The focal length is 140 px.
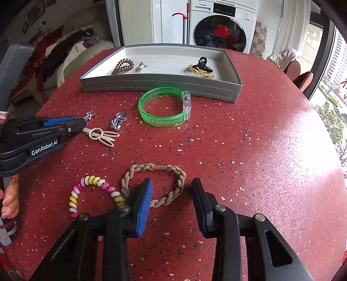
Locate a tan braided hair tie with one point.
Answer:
(152, 166)

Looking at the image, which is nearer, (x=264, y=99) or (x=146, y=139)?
(x=146, y=139)

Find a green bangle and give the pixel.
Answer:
[152,122]

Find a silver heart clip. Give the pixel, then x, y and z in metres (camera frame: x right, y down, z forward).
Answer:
(118, 120), at (-0.073, -0.028, 0.171)

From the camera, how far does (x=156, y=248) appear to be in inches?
3.56

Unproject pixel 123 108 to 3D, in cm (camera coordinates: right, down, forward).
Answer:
(-7.4, -4.8, 19.3)

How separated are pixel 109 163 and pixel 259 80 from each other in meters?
0.368

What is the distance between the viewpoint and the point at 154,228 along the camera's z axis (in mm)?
102

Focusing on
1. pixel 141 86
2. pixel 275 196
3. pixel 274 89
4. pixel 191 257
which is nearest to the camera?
pixel 191 257

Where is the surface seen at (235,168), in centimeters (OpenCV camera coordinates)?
(6.9, 3.0, 13.7)

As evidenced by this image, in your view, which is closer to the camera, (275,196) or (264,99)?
(275,196)

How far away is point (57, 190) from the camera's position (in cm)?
11.4

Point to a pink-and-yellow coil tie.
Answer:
[92, 180]

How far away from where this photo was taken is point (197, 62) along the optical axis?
29.8 centimetres

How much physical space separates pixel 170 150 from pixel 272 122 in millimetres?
177

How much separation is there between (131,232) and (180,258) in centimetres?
6.4

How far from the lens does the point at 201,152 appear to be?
0.149 meters

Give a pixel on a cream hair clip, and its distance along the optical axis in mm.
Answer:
(101, 135), 157 mm

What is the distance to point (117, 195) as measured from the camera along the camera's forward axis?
11.4cm

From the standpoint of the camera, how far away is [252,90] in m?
0.237

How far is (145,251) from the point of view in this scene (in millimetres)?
88

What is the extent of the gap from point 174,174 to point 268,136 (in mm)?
148
